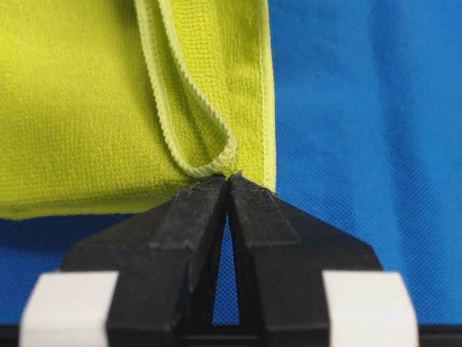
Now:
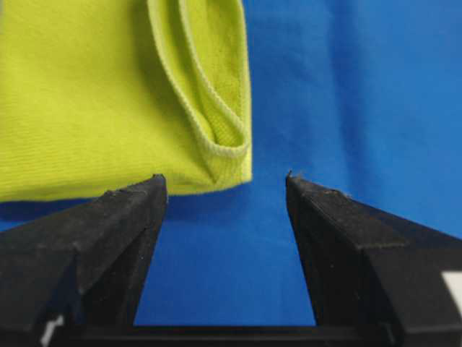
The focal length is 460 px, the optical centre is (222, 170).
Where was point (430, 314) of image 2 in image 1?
on the gripper
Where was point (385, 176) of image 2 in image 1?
[448, 190]
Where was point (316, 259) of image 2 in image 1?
on the gripper
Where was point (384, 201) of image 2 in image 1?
[447, 223]
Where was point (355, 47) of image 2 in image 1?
[410, 25]
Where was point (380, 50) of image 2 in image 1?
[442, 29]
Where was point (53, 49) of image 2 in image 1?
[26, 22]
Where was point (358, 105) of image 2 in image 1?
[414, 100]
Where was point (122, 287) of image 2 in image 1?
on the gripper
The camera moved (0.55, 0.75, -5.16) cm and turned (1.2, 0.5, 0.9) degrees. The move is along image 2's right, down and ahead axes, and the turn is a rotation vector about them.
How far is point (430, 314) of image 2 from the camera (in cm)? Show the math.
In image 1: it moves with the camera, so can't triangulate
Depth ~ 6.4 cm
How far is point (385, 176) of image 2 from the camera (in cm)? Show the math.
In image 1: (448, 190)
Lens distortion: small
Without the rotation = (448, 190) rotated by (-1.2, -0.5, -0.9) degrees = (444, 196)
Parallax in x = 444 - 385 = 59 px
Pixels from centre = 444 - 222 = 222 px
Depth = (focal length * move right - pixels from centre * move ahead) / parallax = (460 * 0.55 - 222 * (-5.16)) / 59 = (253 - (-1145.52)) / 59 = 1398.52 / 59 = 23.7 cm
